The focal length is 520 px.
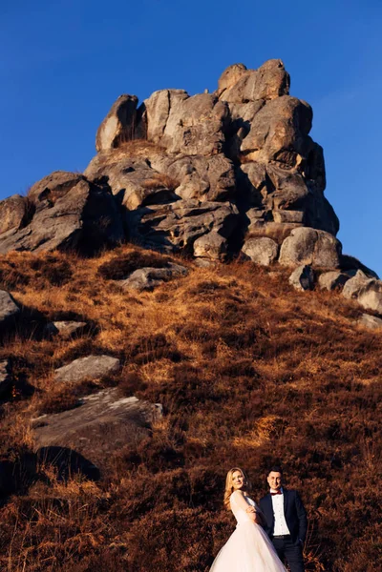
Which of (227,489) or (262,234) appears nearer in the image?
(227,489)

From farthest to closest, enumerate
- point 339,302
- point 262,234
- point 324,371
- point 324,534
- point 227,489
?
1. point 262,234
2. point 339,302
3. point 324,371
4. point 324,534
5. point 227,489

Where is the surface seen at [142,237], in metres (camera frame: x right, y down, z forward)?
(-2.99, -2.99, 32.41)

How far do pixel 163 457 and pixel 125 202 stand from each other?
26.2 m

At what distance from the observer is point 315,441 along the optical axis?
1148 centimetres

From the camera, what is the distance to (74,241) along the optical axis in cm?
2880

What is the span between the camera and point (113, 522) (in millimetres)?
8156

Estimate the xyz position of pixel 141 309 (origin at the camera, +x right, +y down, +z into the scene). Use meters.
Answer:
(-2.10, 1.00, 22.36)

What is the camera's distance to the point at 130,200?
34.7 meters

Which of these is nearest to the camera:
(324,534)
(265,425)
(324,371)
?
(324,534)

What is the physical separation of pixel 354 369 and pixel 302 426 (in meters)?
5.64

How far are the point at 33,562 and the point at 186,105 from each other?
3979 cm

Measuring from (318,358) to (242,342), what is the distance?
2.81 metres

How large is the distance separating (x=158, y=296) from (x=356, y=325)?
9.15 m

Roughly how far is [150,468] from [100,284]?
1594 centimetres

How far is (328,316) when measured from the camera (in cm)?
2419

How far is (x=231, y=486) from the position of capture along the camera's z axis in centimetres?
577

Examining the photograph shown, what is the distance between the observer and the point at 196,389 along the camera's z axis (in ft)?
47.3

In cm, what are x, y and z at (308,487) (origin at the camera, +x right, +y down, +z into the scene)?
(211, 362, 936)

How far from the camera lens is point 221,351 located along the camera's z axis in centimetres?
1794

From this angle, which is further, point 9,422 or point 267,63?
point 267,63

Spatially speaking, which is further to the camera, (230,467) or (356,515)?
(230,467)

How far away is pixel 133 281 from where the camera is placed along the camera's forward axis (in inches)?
1017
